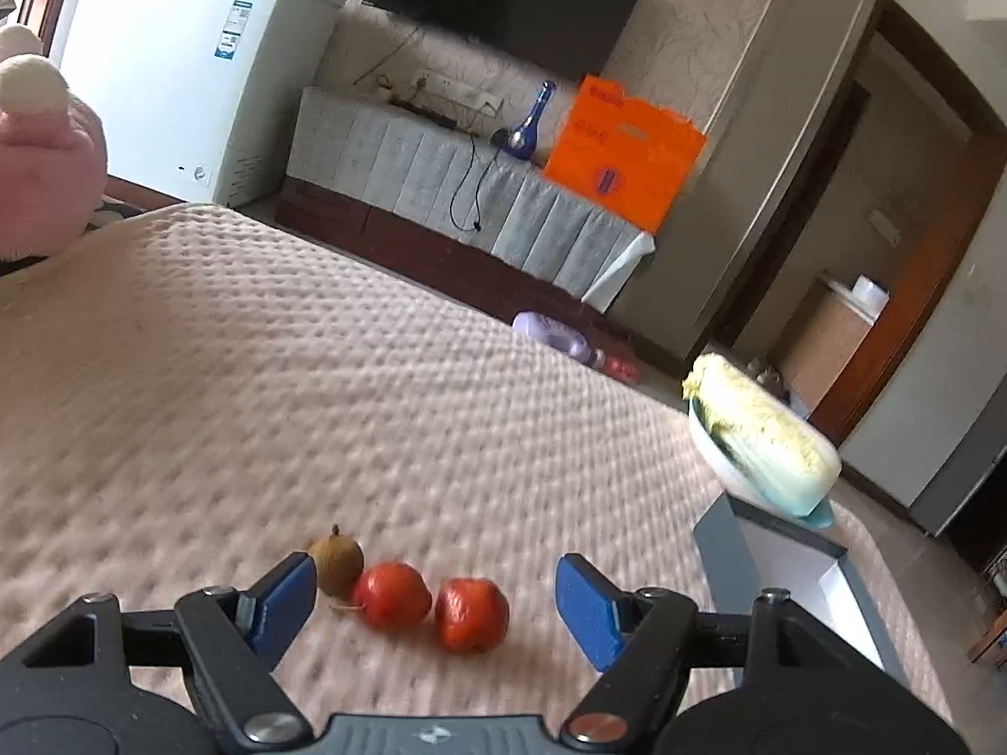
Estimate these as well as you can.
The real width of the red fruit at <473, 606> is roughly 3.3 cm.
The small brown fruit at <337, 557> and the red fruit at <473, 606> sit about 6.1 cm from each other.
